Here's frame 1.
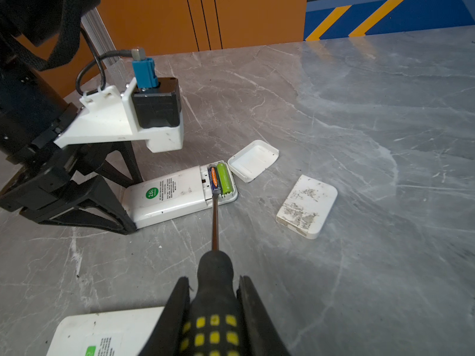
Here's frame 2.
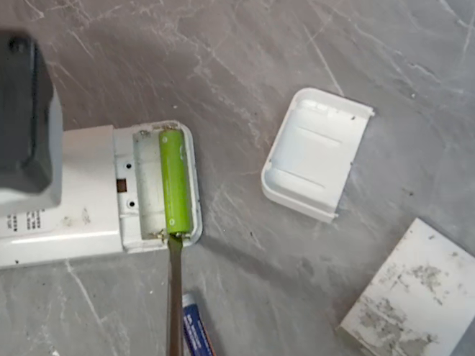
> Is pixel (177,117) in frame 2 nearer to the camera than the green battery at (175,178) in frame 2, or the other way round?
green battery at (175,178) in frame 2
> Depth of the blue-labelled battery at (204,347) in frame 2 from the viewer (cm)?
19.0
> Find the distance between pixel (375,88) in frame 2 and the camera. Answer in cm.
25.0
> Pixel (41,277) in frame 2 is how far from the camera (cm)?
20.8
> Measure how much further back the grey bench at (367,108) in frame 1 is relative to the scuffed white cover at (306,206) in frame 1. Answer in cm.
9.5
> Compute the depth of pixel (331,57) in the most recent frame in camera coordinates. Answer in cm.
25.7
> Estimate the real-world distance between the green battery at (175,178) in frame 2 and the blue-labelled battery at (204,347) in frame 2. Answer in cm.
6.6
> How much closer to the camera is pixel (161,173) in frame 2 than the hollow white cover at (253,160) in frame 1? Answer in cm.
3.5
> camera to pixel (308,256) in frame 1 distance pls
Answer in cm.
17.5
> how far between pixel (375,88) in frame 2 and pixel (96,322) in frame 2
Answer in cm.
16.8
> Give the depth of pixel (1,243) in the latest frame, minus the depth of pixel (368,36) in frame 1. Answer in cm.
-23.5
